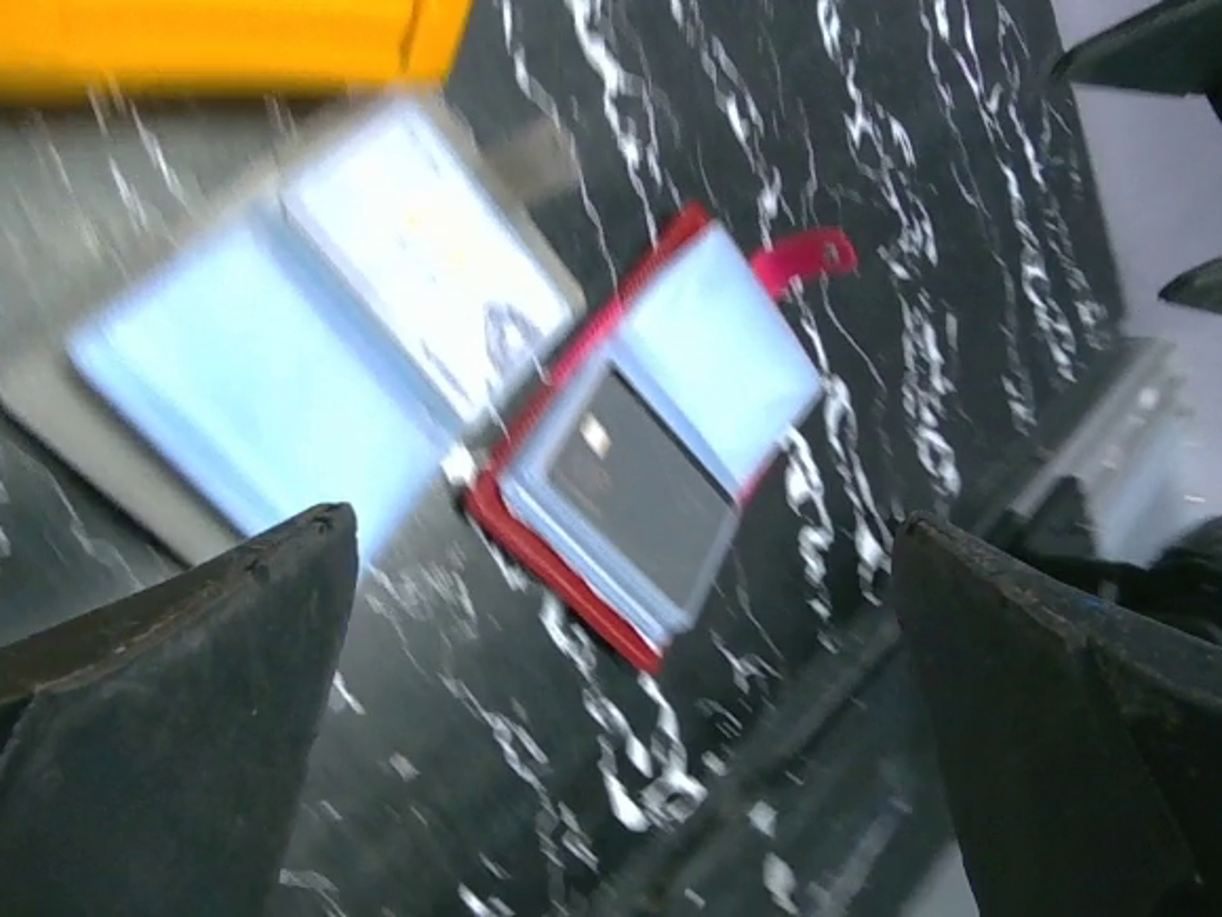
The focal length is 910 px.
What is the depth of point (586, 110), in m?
0.347
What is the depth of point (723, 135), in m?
0.394
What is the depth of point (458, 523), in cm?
30.6
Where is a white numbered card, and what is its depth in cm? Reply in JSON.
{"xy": [392, 209], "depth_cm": 28.1}
